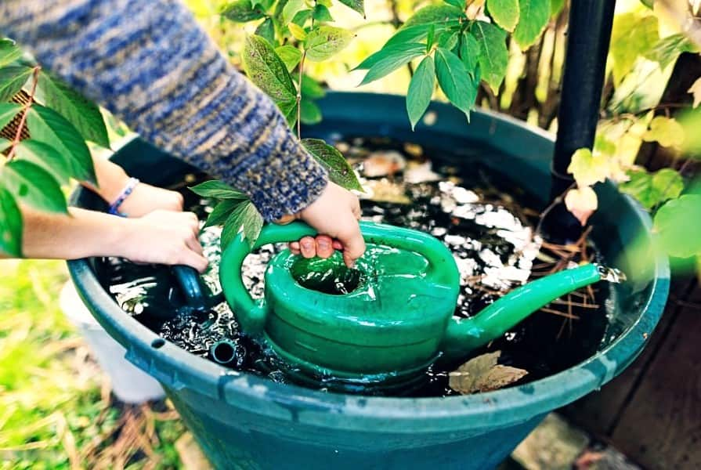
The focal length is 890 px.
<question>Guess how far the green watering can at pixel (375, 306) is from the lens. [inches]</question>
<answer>35.6</answer>
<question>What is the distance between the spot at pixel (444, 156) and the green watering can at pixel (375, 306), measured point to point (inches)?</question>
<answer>21.2</answer>
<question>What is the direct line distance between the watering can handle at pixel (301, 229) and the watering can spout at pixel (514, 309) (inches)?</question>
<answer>9.5</answer>
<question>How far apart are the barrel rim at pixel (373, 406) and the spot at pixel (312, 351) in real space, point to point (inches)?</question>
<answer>6.2</answer>
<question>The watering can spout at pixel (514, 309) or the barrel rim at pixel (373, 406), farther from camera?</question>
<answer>watering can spout</answer>
